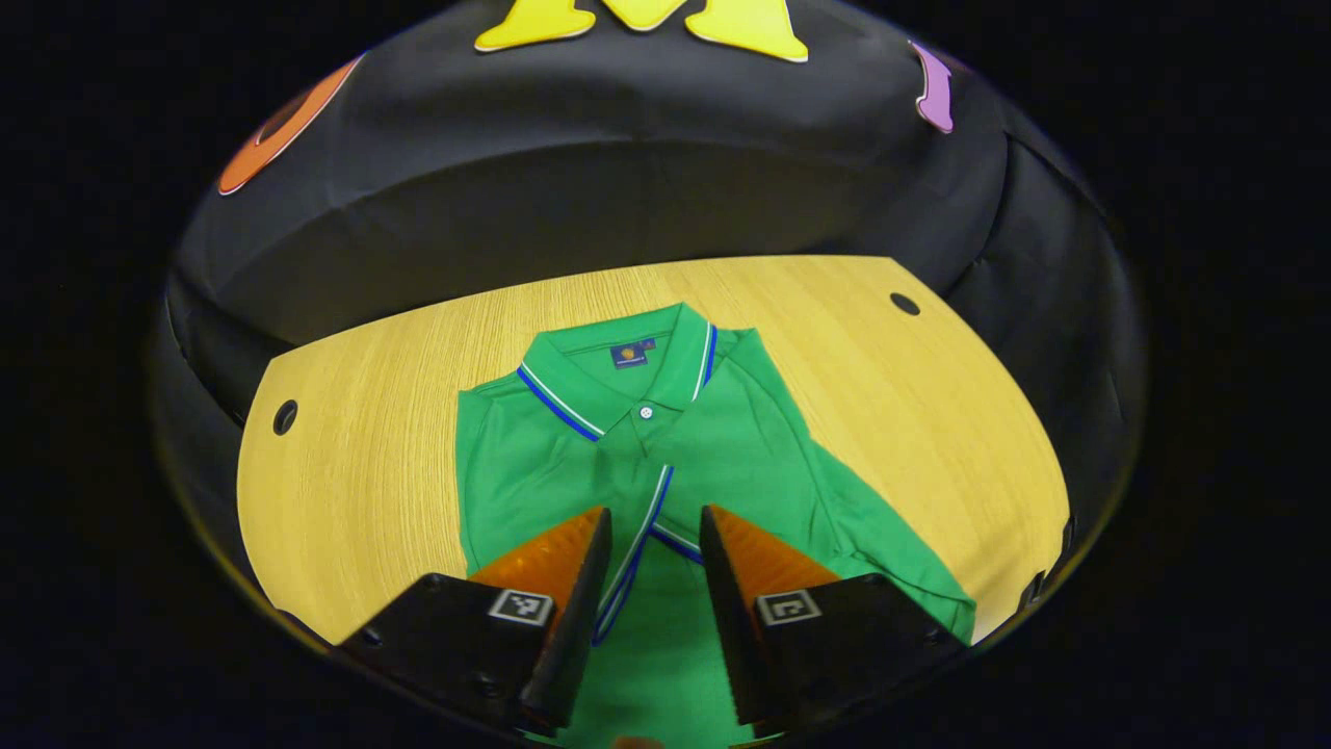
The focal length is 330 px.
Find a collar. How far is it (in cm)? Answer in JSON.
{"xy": [589, 404], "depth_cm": 23.9}
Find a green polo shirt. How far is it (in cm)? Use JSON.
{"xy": [640, 422], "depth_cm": 23.2}
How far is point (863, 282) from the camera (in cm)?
39.6
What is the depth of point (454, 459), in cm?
20.6
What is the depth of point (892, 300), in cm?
37.1
